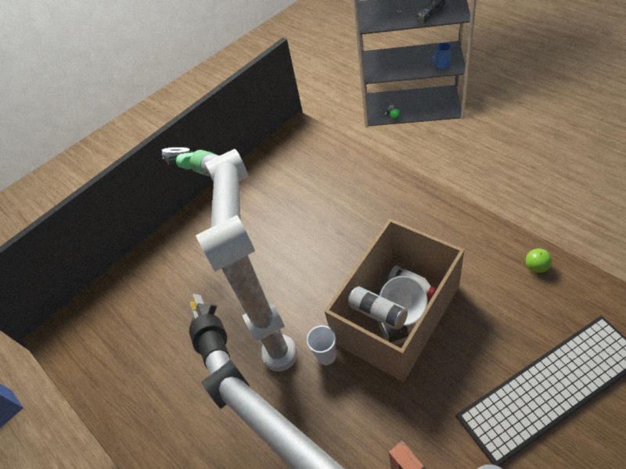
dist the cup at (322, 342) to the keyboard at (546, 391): 0.52 metres.
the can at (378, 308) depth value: 1.18 metres.
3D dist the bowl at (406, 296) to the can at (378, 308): 0.13 metres.
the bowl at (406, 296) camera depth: 1.28 metres.
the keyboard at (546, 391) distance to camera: 1.17 metres.
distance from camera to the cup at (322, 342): 1.30 metres.
